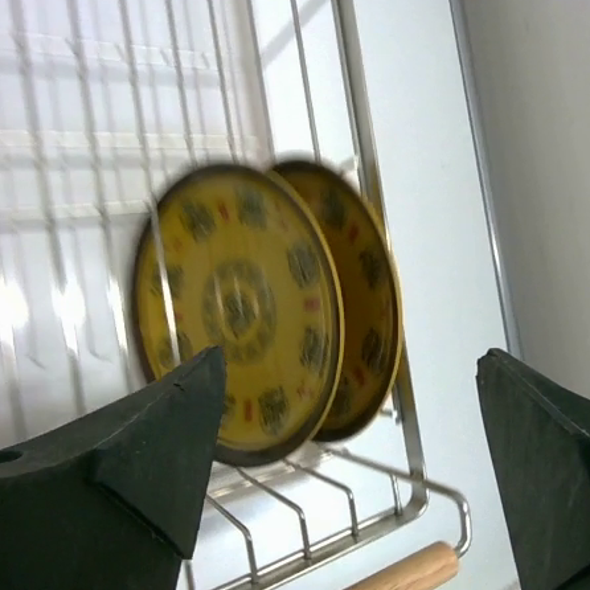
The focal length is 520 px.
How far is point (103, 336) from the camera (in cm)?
30.2
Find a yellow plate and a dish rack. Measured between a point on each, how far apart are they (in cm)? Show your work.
Yellow plate: pixel (349, 224), depth ≈ 25.2 cm
Dish rack: pixel (82, 81), depth ≈ 31.2 cm
Gap across the image ≈ 18.8 cm
Depth gap = 31.2 - 25.2 = 6.0 cm
Total distance = √(gap across the image² + depth gap²) = √(18.8² + 6.0²) = 19.7 cm
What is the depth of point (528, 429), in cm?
10.6
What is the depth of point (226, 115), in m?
0.36
